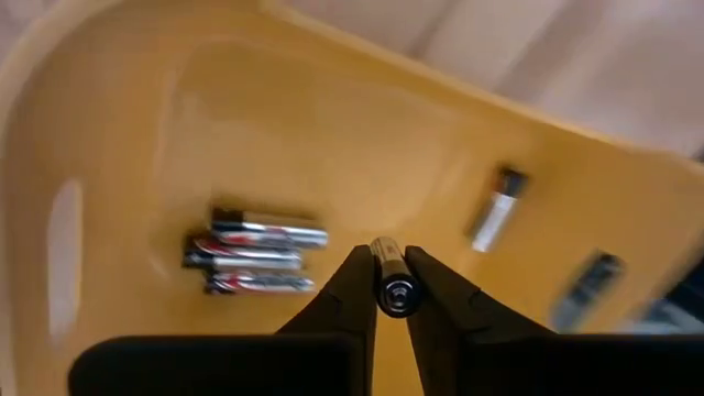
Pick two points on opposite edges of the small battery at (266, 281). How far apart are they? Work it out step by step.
Real size ≈ 4.7 cm
Edge pixels: (206, 282), (311, 281)
Apparent size = sqrt((311 - 206)^2 + (282 - 281)^2) = 105 px
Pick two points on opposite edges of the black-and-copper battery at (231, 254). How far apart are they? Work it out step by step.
Real size ≈ 4.9 cm
Edge pixels: (184, 249), (302, 262)
Apparent size = sqrt((302 - 184)^2 + (262 - 249)^2) = 119 px
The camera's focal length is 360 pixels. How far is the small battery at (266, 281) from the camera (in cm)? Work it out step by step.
Distance from the camera = focal length * real size / apparent size = 360 * 4.7 / 105 = 16.1 cm
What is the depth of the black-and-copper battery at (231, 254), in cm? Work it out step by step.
Distance from the camera = focal length * real size / apparent size = 360 * 4.9 / 119 = 14.8 cm
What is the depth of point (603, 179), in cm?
15.6
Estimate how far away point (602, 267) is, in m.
0.158
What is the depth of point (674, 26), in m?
0.177
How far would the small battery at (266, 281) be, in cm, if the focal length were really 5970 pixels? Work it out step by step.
Distance from the camera = focal length * real size / apparent size = 5970 * 4.7 / 105 = 267.2 cm
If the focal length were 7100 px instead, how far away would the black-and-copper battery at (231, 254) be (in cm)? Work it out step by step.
Distance from the camera = focal length * real size / apparent size = 7100 * 4.9 / 119 = 292.4 cm
